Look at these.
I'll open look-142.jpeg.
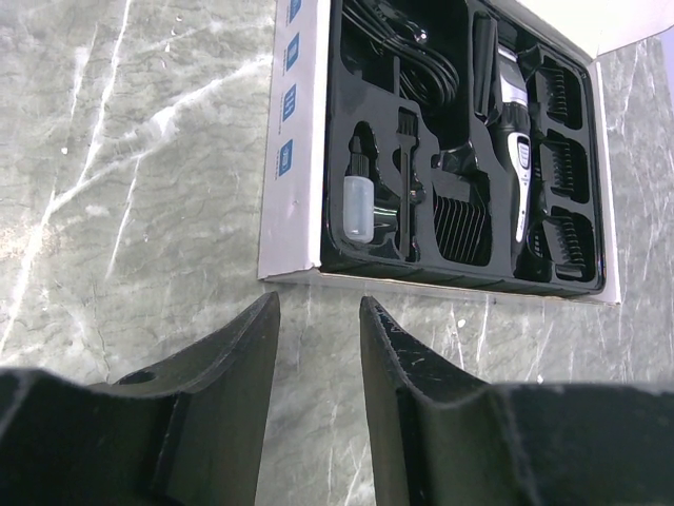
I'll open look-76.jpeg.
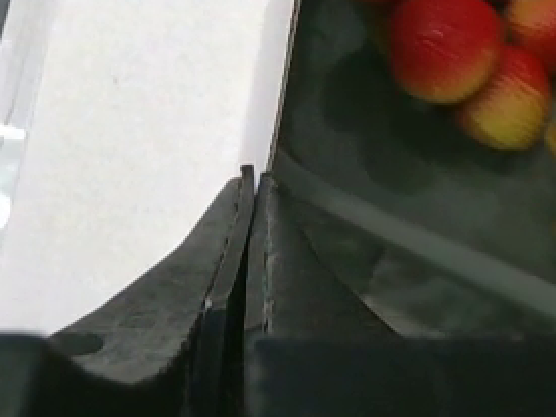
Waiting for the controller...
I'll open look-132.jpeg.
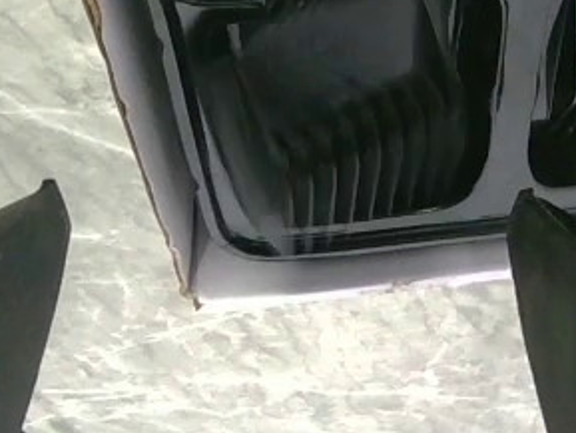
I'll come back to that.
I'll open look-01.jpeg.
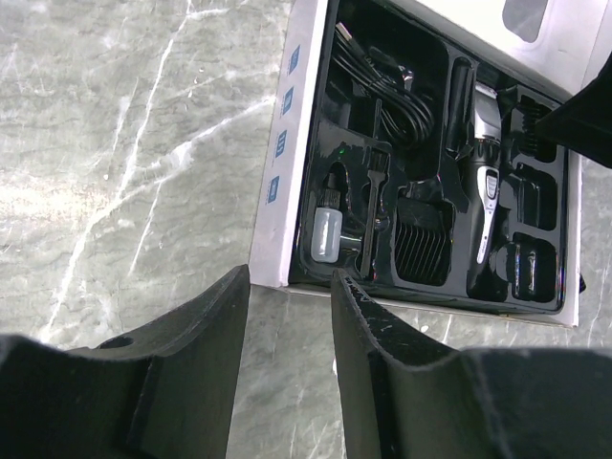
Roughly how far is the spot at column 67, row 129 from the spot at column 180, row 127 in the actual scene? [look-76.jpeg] Around 2.9 cm.
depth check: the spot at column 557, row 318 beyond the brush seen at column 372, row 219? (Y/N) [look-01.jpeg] Y.
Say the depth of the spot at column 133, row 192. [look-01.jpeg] Around 22.4 cm.
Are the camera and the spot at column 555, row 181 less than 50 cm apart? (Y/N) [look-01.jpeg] Y.
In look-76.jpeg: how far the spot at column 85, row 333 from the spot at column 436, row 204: Around 22.6 cm.
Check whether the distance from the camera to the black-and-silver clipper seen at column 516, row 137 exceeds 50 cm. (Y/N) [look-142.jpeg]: N.
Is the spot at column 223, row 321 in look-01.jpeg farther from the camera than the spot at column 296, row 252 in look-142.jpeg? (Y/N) N.
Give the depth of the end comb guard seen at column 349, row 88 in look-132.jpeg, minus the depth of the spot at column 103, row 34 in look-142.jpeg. -4.1 cm.
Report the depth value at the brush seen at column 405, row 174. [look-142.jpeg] Around 21.9 cm.
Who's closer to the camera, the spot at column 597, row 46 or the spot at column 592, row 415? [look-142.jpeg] The spot at column 592, row 415.
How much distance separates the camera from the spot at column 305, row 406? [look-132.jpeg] Around 35.2 cm.
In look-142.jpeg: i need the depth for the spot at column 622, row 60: Around 52.5 cm.
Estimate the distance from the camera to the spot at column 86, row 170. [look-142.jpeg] Around 18.5 cm.
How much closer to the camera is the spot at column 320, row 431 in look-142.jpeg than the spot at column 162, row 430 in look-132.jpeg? 13.0 cm.
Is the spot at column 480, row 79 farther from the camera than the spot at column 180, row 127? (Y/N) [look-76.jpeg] Y.
